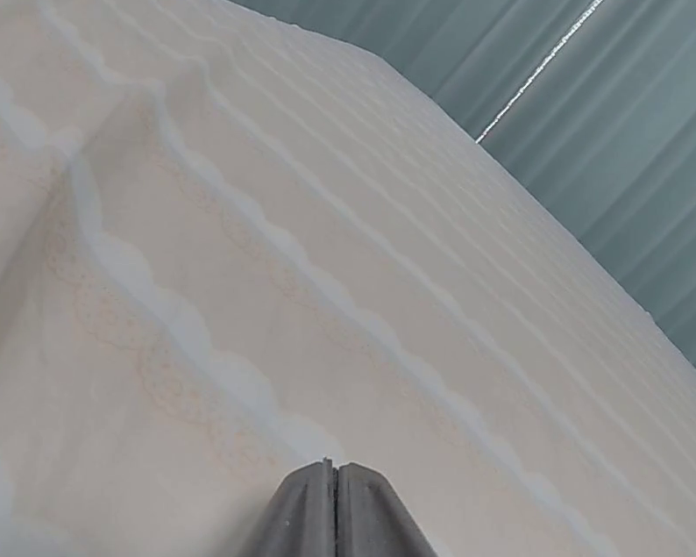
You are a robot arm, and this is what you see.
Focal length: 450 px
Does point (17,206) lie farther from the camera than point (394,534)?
Yes.
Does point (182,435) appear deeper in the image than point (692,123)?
No.
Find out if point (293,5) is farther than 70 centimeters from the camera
Yes.
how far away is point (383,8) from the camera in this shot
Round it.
134 centimeters.
